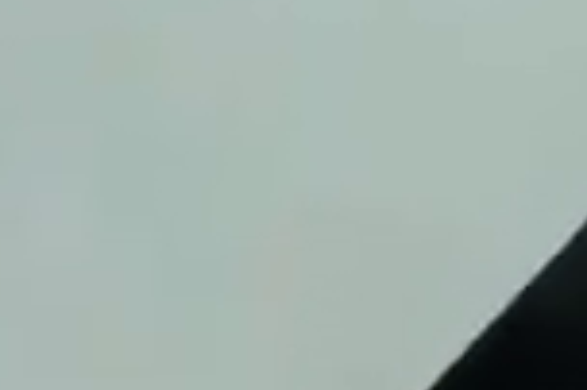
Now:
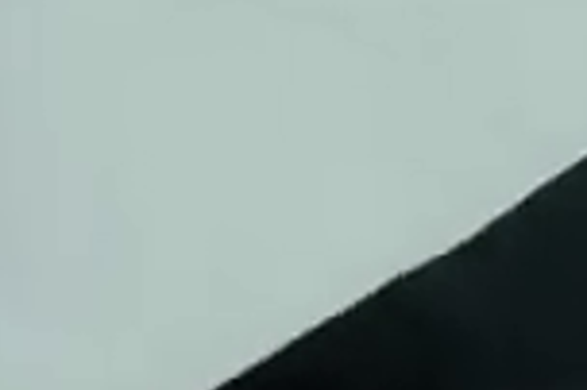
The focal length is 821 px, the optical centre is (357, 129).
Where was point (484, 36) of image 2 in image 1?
[176, 243]
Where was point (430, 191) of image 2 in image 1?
out of view
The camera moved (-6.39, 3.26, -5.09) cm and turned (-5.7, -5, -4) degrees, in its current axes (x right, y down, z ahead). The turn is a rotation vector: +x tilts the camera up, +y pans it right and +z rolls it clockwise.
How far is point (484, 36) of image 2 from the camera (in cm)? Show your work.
In image 1: (176, 243)
Lens distortion: small
Corrected for the turn = (176, 243) rotated by (5.7, 5, 4) degrees = (247, 149)
Shift in x = 247 - 484 = -237 px
Pixels from centre = 247 - 357 = -110 px
Depth = (focal length * move right - pixels from centre * move ahead) / shift = (821 * (-6.39) - (-110) * (-5.09)) / (-237) = (-5246.19 - 559.9) / (-237) = -5806.09 / (-237) = 24.5 cm
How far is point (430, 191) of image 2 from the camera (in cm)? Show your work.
In image 1: out of view, so can't triangulate
Depth ~ 20.8 cm
